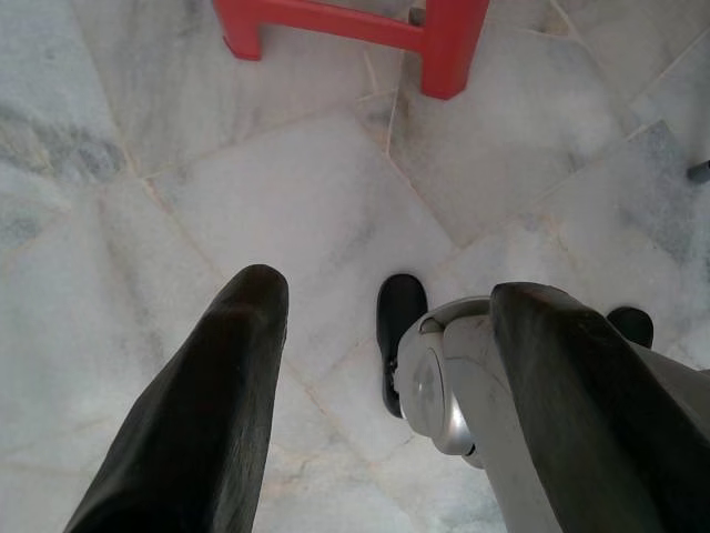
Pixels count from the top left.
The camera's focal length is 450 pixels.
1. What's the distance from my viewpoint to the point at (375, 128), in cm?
63.2cm
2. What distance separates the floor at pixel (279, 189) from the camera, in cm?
63.4cm
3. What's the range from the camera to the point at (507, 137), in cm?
63.3cm
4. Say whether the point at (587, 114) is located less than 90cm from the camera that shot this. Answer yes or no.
yes
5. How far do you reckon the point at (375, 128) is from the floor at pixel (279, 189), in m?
0.161m
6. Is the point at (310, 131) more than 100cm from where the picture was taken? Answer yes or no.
no
